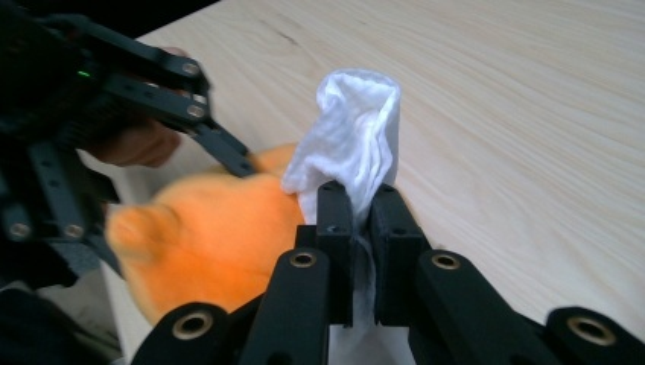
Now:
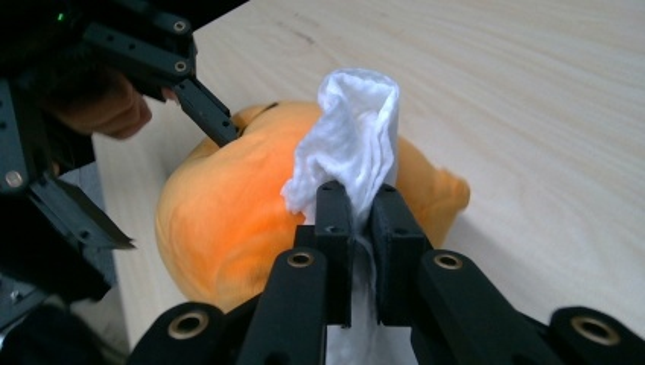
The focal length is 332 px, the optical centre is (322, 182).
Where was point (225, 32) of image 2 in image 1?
[207, 26]
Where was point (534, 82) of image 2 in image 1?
[491, 96]
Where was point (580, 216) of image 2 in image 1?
[522, 211]
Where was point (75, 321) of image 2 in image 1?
[44, 306]
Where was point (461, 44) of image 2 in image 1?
[431, 57]
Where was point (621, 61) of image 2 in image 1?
[560, 83]
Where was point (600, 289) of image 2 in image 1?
[533, 270]
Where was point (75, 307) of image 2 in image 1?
[43, 293]
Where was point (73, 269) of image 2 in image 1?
[37, 256]
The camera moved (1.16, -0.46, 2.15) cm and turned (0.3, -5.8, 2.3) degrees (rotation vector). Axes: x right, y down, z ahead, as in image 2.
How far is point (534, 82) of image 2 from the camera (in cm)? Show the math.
Match in image 1: (491, 96)
Lens distortion: small
With the camera's turn undone = (491, 96) rotated by (-0.3, 5.8, -2.3) degrees = (532, 85)
Shift in y = 85 - 82 = 3 px, too small to triangulate
Depth ~ 24.8 cm
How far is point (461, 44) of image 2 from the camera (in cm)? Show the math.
Match in image 1: (431, 57)
Lens distortion: small
With the camera's turn undone = (431, 57) rotated by (-0.3, 5.8, -2.3) degrees = (464, 49)
Shift in y = 49 - 44 = 5 px, too small to triangulate
Depth ~ 29.9 cm
